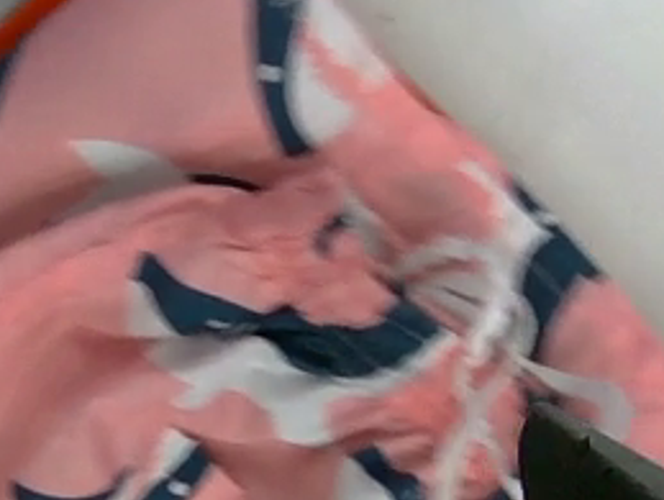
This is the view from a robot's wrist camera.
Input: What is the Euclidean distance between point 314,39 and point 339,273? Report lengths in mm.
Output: 60 mm
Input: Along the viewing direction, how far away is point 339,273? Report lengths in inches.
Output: 9.8 in
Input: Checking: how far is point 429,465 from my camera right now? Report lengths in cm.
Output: 26.5 cm
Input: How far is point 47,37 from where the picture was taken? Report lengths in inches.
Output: 9.9 in
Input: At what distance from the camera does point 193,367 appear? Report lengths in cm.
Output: 25.7 cm
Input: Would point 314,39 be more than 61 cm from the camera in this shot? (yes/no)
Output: no
